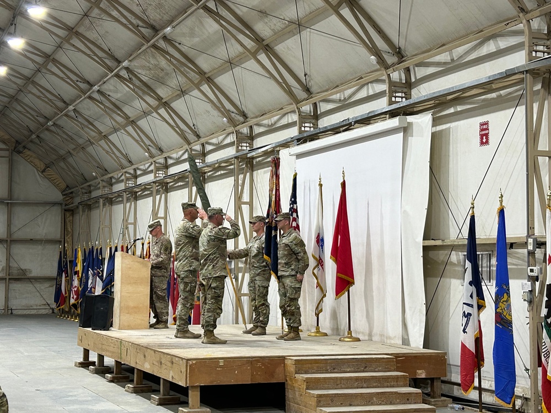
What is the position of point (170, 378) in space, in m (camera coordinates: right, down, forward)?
(-0.99, 1.62, 6.63)

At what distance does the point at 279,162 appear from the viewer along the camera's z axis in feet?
36.2

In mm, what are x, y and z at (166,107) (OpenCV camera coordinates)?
(-2245, -2041, 14438)

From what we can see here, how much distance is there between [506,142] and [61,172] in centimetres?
1962

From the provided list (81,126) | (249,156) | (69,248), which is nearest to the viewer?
(249,156)

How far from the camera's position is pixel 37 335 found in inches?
603

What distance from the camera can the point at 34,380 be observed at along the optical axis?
28.1 ft

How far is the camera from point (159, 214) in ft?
56.6

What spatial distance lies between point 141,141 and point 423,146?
1010 cm

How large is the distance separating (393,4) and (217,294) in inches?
156

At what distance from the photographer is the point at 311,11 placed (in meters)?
9.47

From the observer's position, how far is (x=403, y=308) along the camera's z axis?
27.0 feet

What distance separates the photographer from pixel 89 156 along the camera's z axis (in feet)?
69.5

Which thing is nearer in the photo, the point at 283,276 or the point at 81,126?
the point at 283,276

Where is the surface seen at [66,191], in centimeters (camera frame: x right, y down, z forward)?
(-729, -53, 2458)

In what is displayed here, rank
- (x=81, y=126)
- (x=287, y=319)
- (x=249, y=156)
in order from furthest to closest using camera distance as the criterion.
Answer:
1. (x=81, y=126)
2. (x=249, y=156)
3. (x=287, y=319)

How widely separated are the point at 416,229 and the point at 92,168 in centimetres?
1531

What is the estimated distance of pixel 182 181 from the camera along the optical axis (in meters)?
15.9

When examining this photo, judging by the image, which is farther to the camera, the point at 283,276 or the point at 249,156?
the point at 249,156

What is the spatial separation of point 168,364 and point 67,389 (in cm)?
195

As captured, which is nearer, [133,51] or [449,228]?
[449,228]

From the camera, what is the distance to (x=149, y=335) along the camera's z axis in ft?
28.5

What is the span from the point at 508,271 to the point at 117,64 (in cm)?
984
